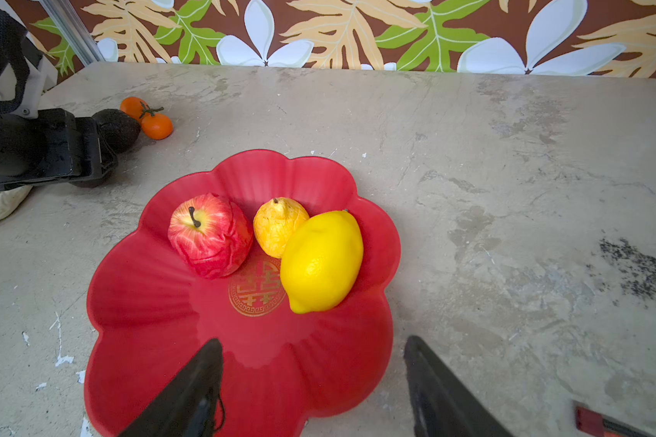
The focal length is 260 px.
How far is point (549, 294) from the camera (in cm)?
22.4
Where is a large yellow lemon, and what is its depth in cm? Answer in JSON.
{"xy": [323, 255], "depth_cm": 19.6}
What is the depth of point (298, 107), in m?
0.434
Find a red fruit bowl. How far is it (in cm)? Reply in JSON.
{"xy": [305, 365], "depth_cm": 19.6}
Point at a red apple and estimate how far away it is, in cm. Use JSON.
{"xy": [210, 230], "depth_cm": 21.8}
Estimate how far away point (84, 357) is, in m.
0.230
